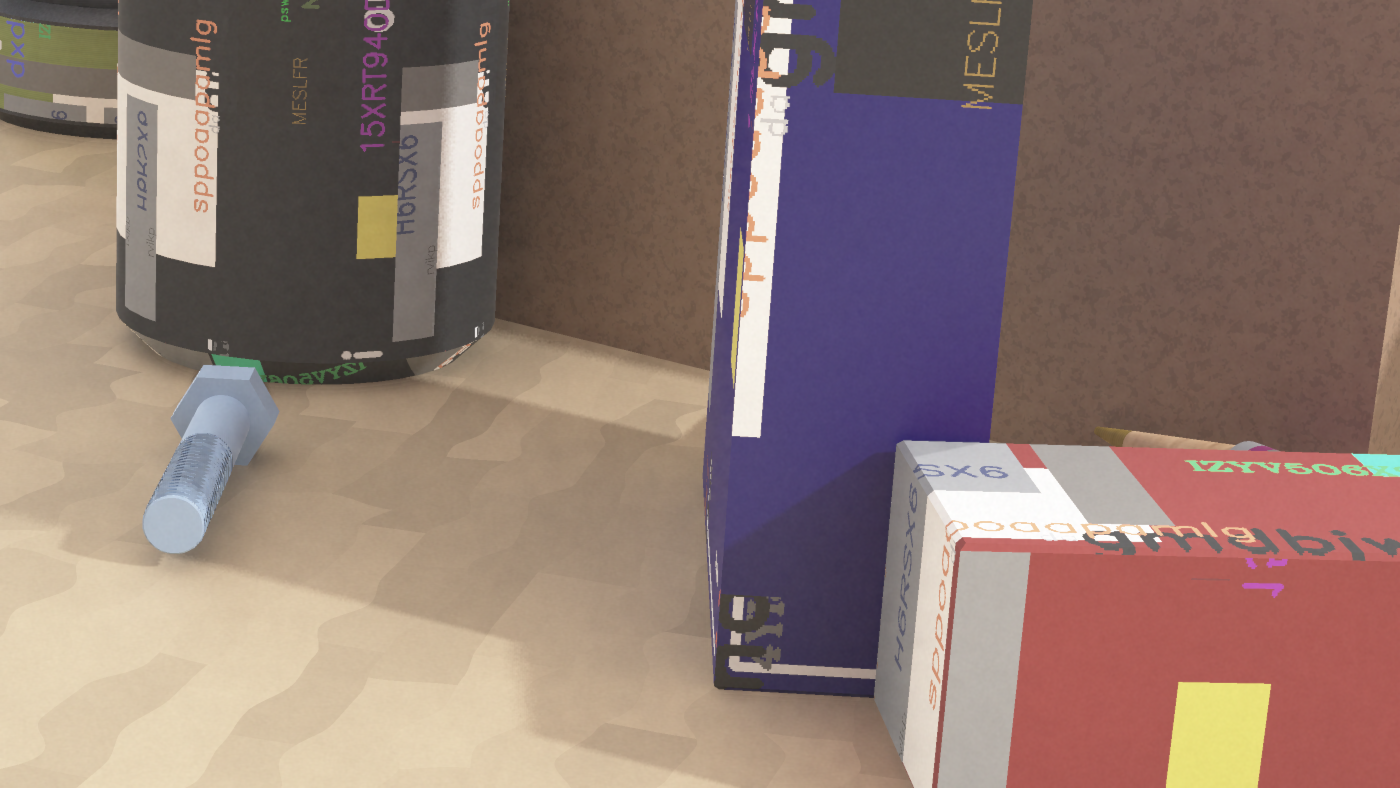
### Tell me the distance between the bolt at (207, 452) and point (501, 153).
12.5 cm

### Tell me the distance between point (1202, 416) and point (193, 424).
18.1 cm

### Tell me the distance between point (791, 575) and point (868, 135).
6.4 cm

